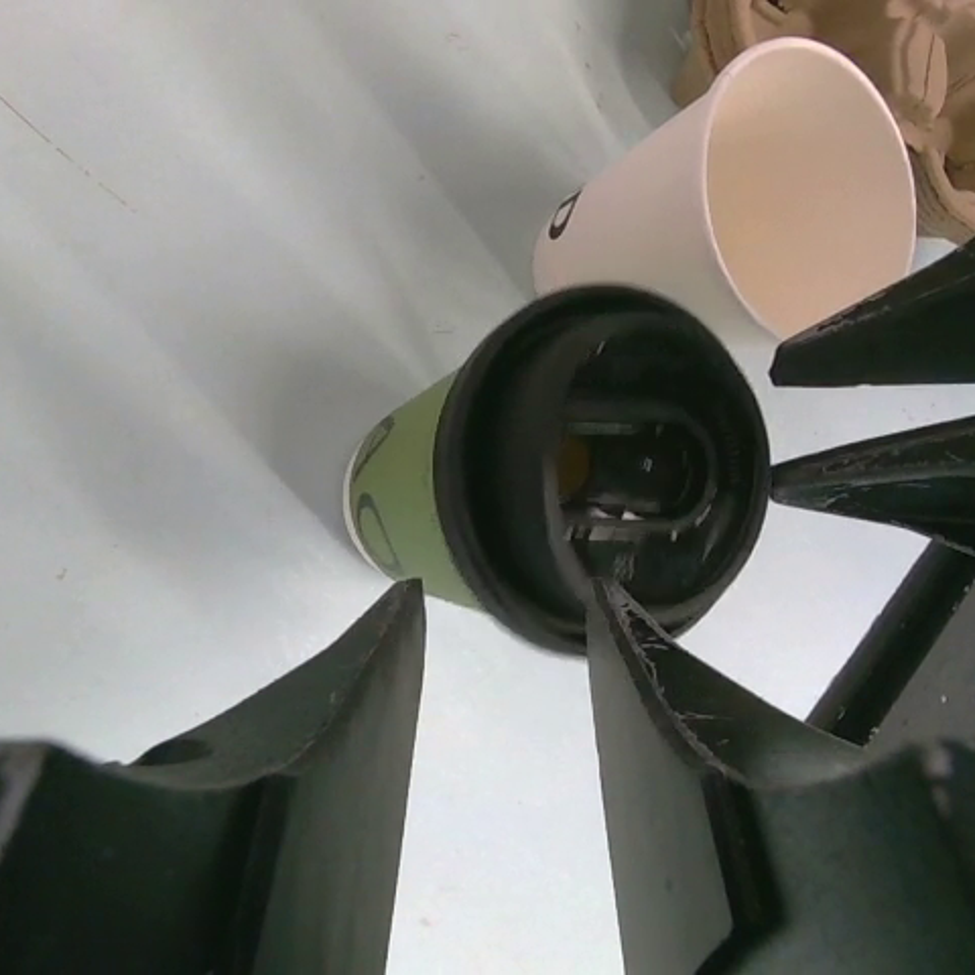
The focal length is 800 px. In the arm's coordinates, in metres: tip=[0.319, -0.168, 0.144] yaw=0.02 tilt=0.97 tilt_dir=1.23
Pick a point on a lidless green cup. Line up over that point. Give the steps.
Lidless green cup: pixel (594, 445)
Spot straight below the gripper: (460, 577)
Error right in the picture ~ 0.032 m
Error up in the picture ~ 0.028 m
Picture right, in the arm's axes = (cos(yaw), sin(yaw)) = (cos(0.02), sin(0.02)) = (1.000, 0.020)
Picture up, in the arm's axes = (-sin(yaw), cos(yaw)) = (-0.020, 1.000)
Move = error right * picture right + error up * picture up = 0.032 * (1.000, 0.020) + 0.028 * (-0.020, 1.000) = (0.031, 0.029) m
Goal = tip + move = (0.319, -0.168) + (0.031, 0.029) = (0.350, -0.139) m
Length of the move = sqrt(0.031**2 + 0.029**2) = 0.042 m
Lined up before the move (within 0.02 m)? 0.042 >= 0.02, so no
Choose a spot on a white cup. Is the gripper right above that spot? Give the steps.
White cup: pixel (768, 202)
Spot straight below the gripper: (460, 577)
Error right in the picture ~ 0.133 m
Error up in the picture ~ 0.116 m
Picture right, in the arm's axes = (cos(yaw), sin(yaw)) = (cos(0.02), sin(0.02)) = (1.000, 0.020)
Picture up, in the arm's axes = (-sin(yaw), cos(yaw)) = (-0.020, 1.000)
Move = error right * picture right + error up * picture up = 0.133 * (1.000, 0.020) + 0.116 * (-0.020, 1.000) = (0.131, 0.119) m
Goal = tip + move = (0.319, -0.168) + (0.131, 0.119) = (0.450, -0.049) m
Length of the move = sqrt(0.131**2 + 0.119**2) = 0.177 m
Lined up (within 0.02 m)? 0.177 >= 0.02, so no
